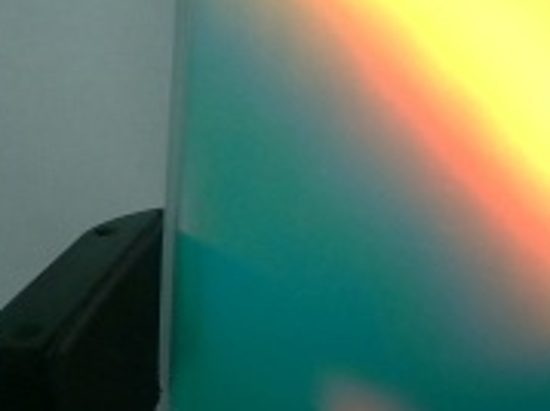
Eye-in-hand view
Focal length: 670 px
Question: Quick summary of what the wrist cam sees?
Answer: A close-up of a teal surface with a bright yellow and orange diagonal band, next to a plain grey area with a dark, angular part at the lower left.

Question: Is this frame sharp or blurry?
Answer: It's blurry, with soft edges and little fine detail.

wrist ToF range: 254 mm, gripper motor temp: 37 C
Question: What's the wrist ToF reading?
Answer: 254 mm

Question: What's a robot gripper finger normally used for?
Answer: Gripping and holding objects

Question: Say the depth of the point at (425, 157).
Answer: 8.2cm.

Question: How far is the surface at (130, 78) from where the picture was taken?
Answer: 16.2cm.

